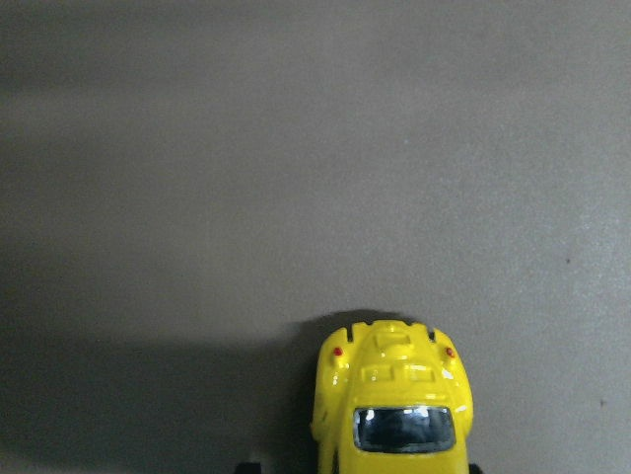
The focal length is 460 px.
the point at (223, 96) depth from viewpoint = 5.4 inches
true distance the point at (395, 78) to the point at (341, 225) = 1.9 inches
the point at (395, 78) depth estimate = 5.4 inches
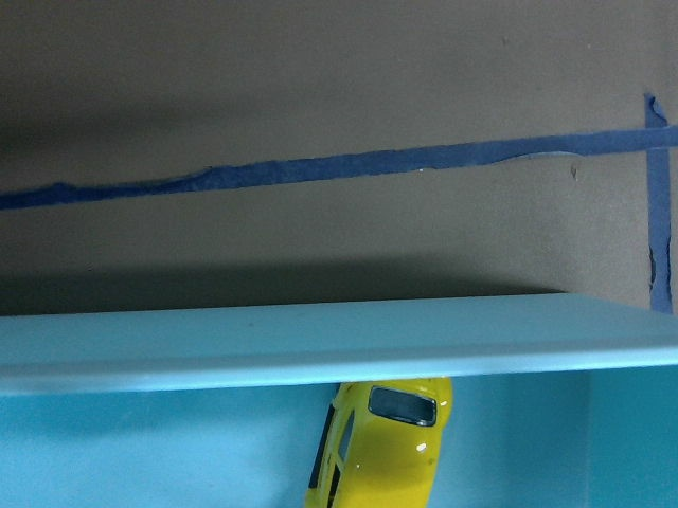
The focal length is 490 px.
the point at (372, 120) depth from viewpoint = 8.2 inches
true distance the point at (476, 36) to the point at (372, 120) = 2.2 inches
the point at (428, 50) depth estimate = 8.1 inches
